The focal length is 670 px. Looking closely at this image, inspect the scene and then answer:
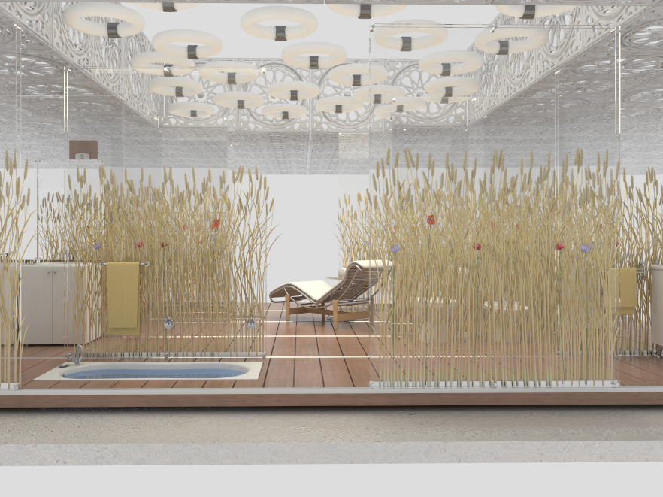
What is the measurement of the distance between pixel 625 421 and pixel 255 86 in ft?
13.1

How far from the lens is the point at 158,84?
5.90 metres

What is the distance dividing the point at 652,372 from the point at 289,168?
40.4 feet

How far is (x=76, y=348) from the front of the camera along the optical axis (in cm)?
558

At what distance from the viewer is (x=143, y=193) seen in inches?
233

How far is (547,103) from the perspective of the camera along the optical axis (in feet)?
15.7

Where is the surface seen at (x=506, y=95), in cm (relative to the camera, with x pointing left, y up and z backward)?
(-125, 109, -478)

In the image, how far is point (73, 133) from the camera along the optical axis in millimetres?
5872

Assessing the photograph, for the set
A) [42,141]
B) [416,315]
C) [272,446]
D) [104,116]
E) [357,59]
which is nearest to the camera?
[272,446]

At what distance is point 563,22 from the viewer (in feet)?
21.8

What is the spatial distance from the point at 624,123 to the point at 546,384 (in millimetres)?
2698

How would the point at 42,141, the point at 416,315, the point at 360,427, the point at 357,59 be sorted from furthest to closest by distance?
1. the point at 357,59
2. the point at 42,141
3. the point at 416,315
4. the point at 360,427

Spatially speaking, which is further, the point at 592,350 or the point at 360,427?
the point at 592,350

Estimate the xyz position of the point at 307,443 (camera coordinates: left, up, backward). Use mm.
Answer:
(145, -1191, -4085)

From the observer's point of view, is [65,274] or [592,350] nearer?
[592,350]

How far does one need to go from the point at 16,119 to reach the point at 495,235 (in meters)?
3.53

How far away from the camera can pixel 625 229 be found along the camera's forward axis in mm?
6118

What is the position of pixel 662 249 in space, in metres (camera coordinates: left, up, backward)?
(-3.01, -0.01, -6.14)

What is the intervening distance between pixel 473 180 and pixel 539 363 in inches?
54.7

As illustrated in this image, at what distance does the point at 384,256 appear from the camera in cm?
477

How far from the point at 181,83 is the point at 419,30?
2291mm

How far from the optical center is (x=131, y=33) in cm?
619

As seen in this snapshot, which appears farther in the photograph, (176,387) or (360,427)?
(176,387)
